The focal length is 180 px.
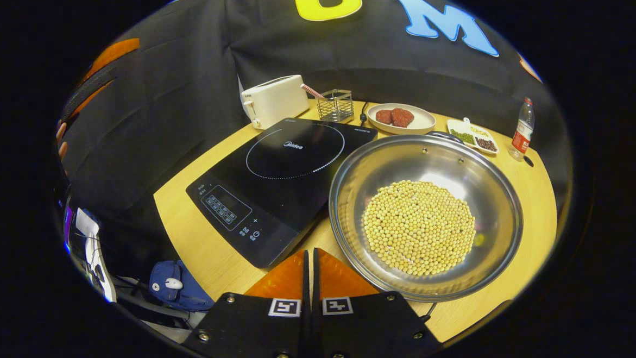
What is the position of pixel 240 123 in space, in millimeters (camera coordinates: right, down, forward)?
(-448, -374, 906)

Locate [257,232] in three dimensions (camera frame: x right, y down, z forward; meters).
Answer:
(-0.074, 0.075, 0.198)

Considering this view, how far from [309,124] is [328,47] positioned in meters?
0.453

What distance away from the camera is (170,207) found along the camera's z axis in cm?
31.7

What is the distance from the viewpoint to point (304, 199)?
0.231m

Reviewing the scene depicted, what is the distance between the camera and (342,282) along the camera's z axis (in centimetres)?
8.7

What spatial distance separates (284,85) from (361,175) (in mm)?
421

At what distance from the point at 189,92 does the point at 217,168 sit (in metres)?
0.864

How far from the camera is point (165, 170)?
666 millimetres

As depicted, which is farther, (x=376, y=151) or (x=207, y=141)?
(x=207, y=141)

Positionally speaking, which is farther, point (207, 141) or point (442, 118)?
point (207, 141)

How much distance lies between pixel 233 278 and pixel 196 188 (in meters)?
0.204

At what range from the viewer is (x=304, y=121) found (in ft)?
1.388

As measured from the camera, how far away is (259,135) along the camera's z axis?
40.3 centimetres

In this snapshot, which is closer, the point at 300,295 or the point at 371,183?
the point at 300,295

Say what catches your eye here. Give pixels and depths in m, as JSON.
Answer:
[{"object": "induction cooktop", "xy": [279, 180], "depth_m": 0.266}, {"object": "pot", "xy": [424, 215], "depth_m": 0.215}]

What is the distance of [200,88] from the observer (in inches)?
29.39

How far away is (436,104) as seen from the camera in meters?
0.455
